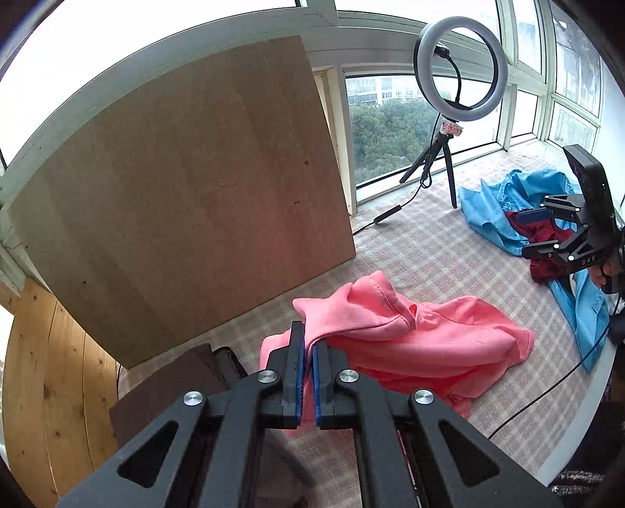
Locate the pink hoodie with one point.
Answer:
(421, 344)

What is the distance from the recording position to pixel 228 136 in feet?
0.76

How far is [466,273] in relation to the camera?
1.212ft

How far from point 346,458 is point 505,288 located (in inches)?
15.12

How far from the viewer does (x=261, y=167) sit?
27.0cm

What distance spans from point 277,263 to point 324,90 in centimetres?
32.1

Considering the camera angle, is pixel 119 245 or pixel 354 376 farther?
pixel 119 245

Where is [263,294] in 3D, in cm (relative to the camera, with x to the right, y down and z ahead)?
(-7.8, 5.0, 40.0)

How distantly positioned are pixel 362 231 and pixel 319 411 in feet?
1.47

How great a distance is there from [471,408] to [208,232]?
429 millimetres

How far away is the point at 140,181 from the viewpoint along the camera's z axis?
20.5 cm

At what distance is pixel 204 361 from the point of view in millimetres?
308

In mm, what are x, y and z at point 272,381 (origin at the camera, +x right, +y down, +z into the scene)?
(-12, 39, 73)

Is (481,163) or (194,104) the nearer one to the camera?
(194,104)

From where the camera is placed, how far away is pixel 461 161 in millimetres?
616

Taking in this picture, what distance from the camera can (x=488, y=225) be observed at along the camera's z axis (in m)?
0.41

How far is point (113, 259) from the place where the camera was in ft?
0.76

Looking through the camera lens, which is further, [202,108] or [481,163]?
[481,163]
